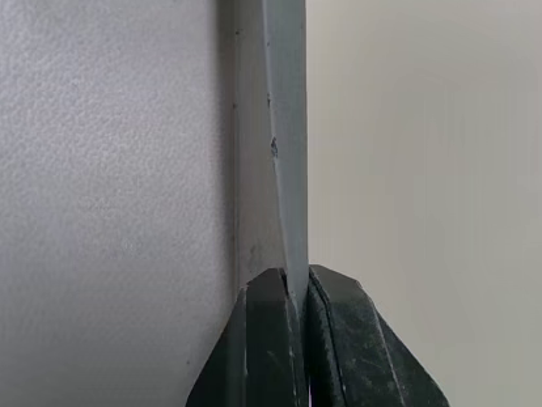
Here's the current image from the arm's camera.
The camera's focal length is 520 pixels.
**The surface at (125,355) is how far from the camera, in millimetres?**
Close to 94 mm.

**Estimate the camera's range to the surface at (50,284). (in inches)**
The surface at (50,284) sits about 3.7 in away.

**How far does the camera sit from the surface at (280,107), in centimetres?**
Around 8.8 cm.

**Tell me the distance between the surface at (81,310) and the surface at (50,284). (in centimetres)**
Best guess: 0.8 cm.

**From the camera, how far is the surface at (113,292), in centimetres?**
The depth is 9.7 cm.

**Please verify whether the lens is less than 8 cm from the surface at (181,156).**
No.

